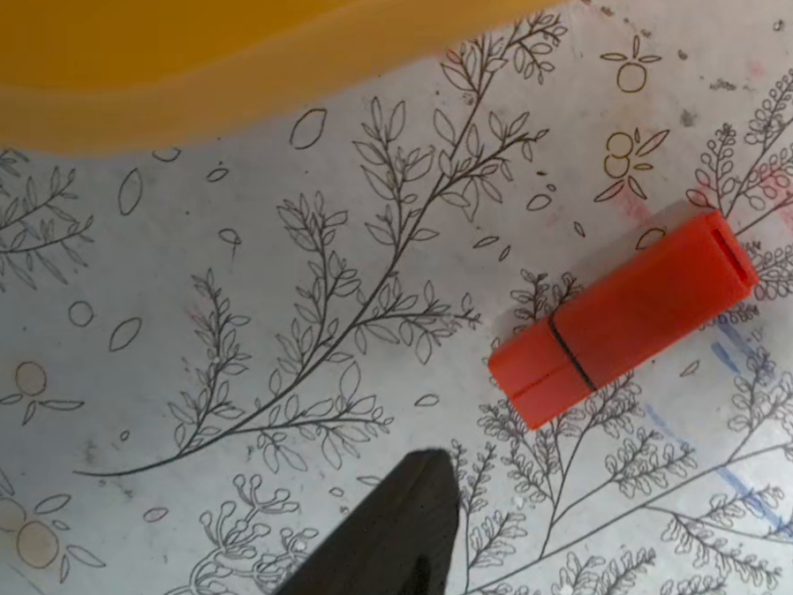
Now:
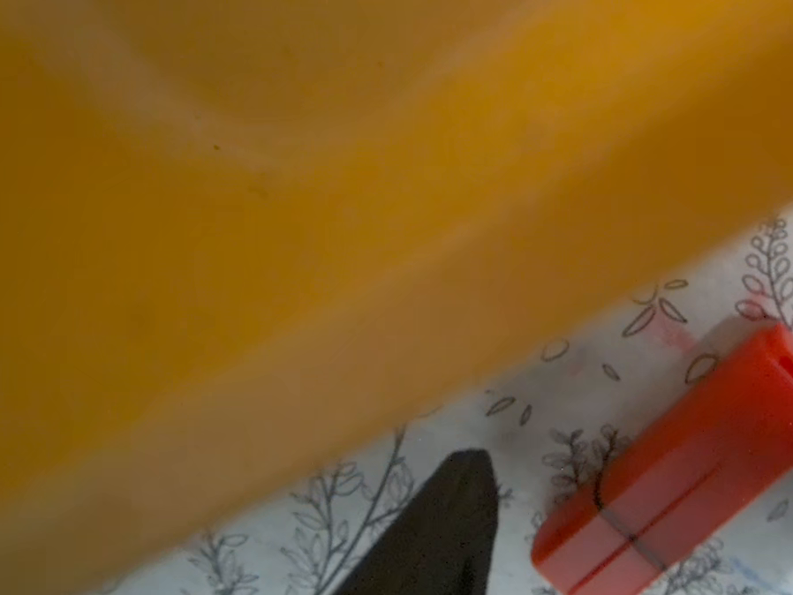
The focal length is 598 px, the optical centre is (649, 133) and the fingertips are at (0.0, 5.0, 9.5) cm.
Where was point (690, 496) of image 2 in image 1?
[623, 333]
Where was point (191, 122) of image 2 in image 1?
out of view
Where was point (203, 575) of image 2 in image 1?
[204, 347]
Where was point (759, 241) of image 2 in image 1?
[713, 144]
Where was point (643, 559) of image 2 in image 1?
[576, 378]
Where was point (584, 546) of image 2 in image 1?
[531, 360]
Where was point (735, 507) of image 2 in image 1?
[655, 349]
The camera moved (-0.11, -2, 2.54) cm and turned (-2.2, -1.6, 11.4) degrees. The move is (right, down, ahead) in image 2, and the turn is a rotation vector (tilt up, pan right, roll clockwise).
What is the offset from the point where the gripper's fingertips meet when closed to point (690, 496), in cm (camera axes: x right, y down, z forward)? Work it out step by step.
In image 1: (623, 333)
Lens distortion: small
Without the rotation = (623, 333) rotated by (2.2, 1.6, -11.4) degrees = (677, 307)
Parallax in y = 307 - 496 = -189 px
Pixels from centre = 307 - 133 = 174 px
Depth = (focal length * move down - pixels from centre * move ahead) / parallax = (598 * (-2) - 174 * 2.54) / (-189) = (-1196 - 441.96) / (-189) = -1637.96 / (-189) = 8.7 cm
Right of the camera ≈ 0.6 cm
Down from the camera ≈ 4.9 cm
Offset = (right, down, depth) - fingertips = (0.6, 4.9, 8.7) - (0.0, 5.0, 9.5) = (0.6, -0.1, -0.8) cm
Is that point where the fingertips would close? yes
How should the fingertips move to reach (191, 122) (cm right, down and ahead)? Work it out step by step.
In image 1: out of view, so can't triangulate
Estimated depth ≈ 8.7 cm
Right of the camera = (x - centre x) * depth / focal length = (191 - 649) * 8.7 / 598 = -6.7 cm
Down from the camera = (y - centre y) * depth / focal length = (122 - 133) * 8.7 / 598 = -0.2 cm
Offset = (right, down, depth) - fingertips = (-6.7, -0.2, 8.7) - (0.0, 5.0, 9.5) = (-6.7, -5.2, -0.8) cm
Is that point where the fingertips would close? no
